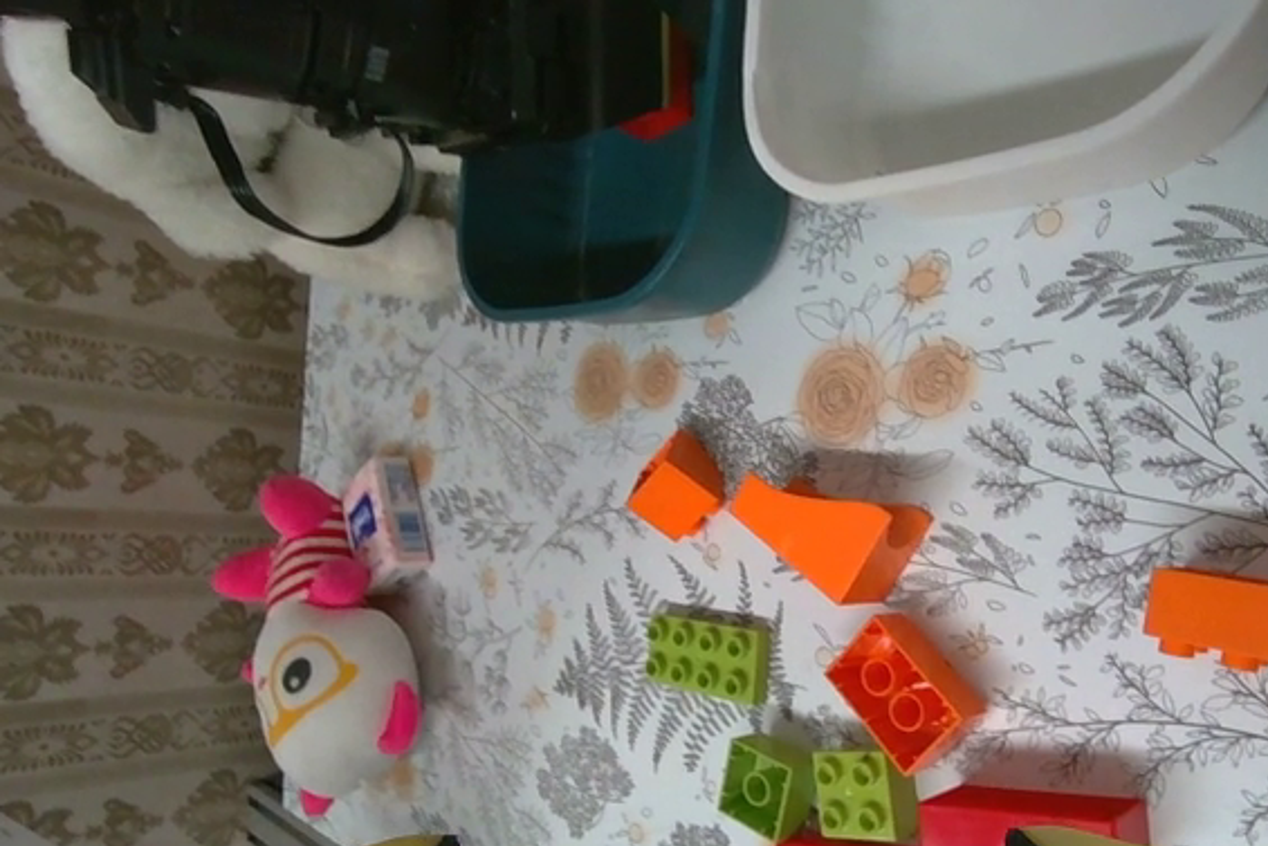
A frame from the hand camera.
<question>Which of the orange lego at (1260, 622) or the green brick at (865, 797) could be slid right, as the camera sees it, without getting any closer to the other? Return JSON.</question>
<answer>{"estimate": "the orange lego"}</answer>
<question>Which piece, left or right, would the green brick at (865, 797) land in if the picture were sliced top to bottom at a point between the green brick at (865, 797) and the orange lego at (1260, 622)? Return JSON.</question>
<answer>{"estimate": "left"}</answer>
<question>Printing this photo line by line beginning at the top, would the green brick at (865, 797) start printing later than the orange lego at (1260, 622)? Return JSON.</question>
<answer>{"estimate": "yes"}</answer>
